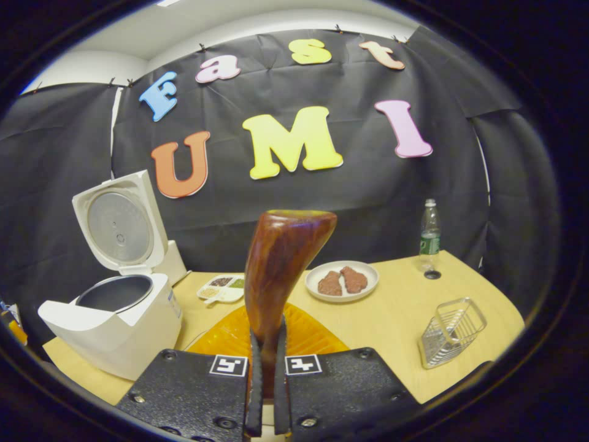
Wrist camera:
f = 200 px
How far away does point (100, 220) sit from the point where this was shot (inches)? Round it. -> About 11 inches
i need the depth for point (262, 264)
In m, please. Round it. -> About 0.08 metres
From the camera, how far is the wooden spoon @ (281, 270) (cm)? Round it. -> About 8 centimetres
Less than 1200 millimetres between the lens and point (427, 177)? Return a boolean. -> True
